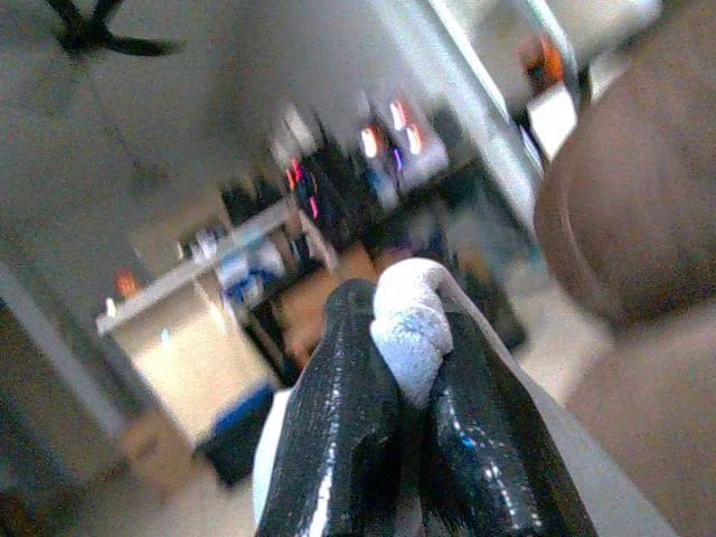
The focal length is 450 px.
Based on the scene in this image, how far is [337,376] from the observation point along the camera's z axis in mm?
62

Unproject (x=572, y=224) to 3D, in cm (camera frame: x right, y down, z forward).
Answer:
(25.9, -5.0, 54.7)

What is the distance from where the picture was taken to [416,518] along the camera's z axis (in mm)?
70

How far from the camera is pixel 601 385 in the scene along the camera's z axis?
52.2 cm

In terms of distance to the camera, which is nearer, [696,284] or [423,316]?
[423,316]

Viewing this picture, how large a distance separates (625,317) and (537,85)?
70.5 centimetres

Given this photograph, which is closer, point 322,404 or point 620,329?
point 322,404

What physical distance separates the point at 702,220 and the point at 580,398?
0.794 feet

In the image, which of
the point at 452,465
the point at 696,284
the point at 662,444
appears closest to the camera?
the point at 452,465

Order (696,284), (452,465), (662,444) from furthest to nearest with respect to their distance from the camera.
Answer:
1. (696,284)
2. (662,444)
3. (452,465)

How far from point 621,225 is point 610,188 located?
4.6 cm

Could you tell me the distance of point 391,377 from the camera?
2.50 inches

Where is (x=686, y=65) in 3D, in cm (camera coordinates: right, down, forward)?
(37.8, -23.2, 52.0)

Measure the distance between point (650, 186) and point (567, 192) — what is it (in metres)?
0.087

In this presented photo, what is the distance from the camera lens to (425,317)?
0.221 ft

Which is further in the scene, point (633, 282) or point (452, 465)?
point (633, 282)

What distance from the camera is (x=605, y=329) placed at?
55.3 centimetres

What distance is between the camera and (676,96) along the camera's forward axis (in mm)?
520

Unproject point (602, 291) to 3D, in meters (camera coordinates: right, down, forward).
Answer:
(0.290, 0.031, 0.537)

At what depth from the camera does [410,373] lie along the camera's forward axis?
0.064 metres

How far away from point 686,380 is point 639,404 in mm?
46

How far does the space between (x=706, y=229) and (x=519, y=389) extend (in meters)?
0.574

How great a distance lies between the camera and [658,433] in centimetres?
38.9
